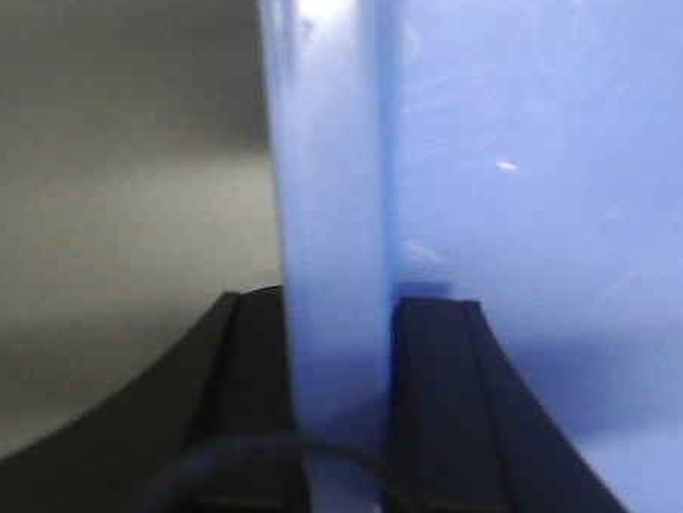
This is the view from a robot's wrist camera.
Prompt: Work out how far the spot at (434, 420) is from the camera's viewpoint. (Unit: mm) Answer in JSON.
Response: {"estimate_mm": 83}

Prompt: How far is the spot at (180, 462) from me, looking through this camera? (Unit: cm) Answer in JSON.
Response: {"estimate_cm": 7.3}

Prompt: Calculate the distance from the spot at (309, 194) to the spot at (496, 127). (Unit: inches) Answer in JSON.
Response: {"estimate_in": 1.9}

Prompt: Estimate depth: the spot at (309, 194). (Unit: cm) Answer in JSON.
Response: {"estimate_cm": 8.9}

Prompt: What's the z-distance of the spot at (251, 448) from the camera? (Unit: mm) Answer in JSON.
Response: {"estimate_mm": 82}

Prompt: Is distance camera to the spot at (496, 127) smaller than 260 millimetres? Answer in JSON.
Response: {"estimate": true}

